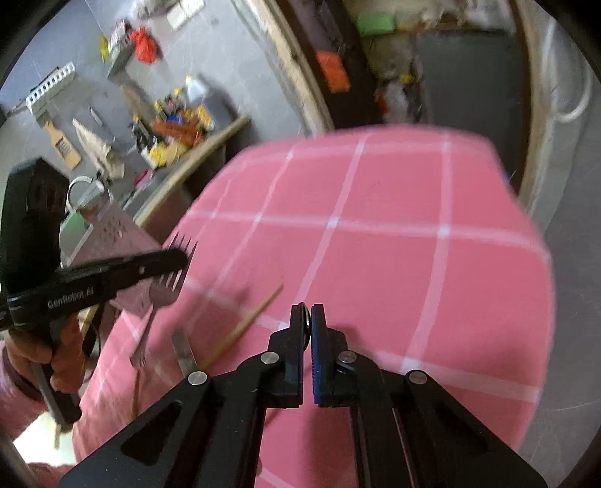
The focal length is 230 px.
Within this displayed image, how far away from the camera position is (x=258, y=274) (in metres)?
0.217

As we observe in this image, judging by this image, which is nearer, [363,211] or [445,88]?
[363,211]

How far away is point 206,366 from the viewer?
174 mm

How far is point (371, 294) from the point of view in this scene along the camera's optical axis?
0.502ft

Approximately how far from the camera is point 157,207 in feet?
1.654

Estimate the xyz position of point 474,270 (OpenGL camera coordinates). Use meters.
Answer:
(0.114, -0.012, -0.122)

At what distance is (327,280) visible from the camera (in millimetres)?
180

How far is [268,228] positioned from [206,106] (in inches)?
25.66

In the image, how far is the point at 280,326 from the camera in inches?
6.85

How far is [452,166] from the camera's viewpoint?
17.2cm

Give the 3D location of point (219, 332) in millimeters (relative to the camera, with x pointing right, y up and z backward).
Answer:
(-76, -73, -194)

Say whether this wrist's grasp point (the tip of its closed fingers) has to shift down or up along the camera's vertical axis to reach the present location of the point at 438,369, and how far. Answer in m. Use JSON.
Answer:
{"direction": "down", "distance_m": 0.026}

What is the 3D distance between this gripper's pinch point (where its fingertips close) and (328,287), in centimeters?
5.1

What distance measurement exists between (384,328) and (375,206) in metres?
0.111

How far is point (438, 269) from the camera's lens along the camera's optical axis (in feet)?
0.451

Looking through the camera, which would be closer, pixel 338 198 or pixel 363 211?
pixel 363 211

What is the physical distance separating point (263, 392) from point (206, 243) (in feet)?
0.848

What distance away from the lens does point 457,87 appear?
56.2 centimetres

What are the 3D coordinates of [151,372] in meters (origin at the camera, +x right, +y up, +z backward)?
(-0.162, -0.128, -0.185)

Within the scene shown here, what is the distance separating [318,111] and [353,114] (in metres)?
0.702

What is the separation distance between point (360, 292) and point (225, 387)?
0.116 metres

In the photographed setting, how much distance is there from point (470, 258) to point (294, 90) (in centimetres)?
68.2

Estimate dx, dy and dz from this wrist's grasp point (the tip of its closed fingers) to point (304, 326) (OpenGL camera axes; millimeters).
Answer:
(0, 2, 24)

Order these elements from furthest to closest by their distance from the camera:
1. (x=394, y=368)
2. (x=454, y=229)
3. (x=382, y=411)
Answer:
(x=454, y=229) → (x=394, y=368) → (x=382, y=411)

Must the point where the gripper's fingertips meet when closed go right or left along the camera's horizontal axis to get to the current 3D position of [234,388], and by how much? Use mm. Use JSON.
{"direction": "left", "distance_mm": 22}

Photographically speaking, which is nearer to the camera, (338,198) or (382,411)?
(382,411)

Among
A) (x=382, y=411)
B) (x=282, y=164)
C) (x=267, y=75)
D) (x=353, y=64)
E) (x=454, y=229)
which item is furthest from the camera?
(x=353, y=64)
